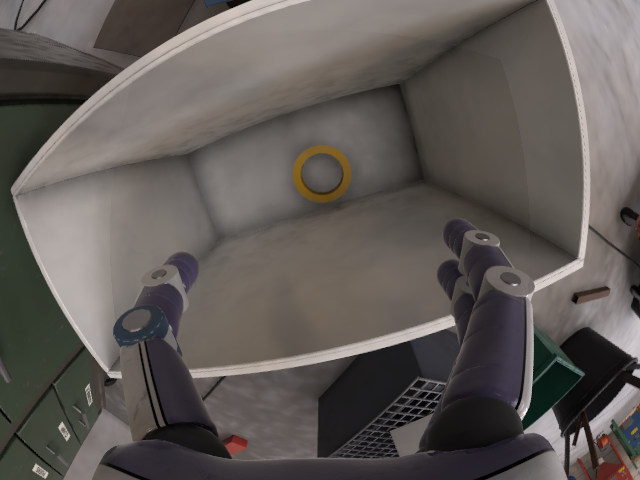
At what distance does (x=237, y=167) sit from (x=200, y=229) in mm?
138

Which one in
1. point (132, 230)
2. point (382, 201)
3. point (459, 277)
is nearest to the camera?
point (459, 277)

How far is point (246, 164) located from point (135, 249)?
0.270m

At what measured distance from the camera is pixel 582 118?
103 mm

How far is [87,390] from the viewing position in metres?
0.439

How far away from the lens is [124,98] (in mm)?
116

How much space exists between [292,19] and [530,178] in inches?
8.73

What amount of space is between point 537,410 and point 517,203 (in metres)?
0.861

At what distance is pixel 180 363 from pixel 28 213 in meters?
0.242

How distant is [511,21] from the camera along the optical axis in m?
0.116

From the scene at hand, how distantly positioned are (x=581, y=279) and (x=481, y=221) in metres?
0.789

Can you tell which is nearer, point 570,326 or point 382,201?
point 382,201

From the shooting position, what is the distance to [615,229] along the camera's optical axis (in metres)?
0.516

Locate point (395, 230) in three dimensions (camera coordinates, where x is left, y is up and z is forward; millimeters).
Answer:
(-88, 11, 304)

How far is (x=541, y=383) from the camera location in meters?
0.590

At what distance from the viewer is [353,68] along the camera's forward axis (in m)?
0.252

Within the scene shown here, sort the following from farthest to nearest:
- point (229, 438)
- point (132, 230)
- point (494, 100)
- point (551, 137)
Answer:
point (229, 438) > point (132, 230) > point (494, 100) > point (551, 137)

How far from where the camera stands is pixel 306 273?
0.896 ft

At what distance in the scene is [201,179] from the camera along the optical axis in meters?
0.493

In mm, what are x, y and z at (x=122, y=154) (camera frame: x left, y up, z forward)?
(224, 97, 234)

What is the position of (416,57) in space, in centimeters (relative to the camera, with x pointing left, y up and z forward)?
(-11.2, 21.1, 24.6)

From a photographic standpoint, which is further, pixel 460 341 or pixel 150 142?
pixel 150 142

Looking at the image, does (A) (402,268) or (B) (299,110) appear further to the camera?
(B) (299,110)
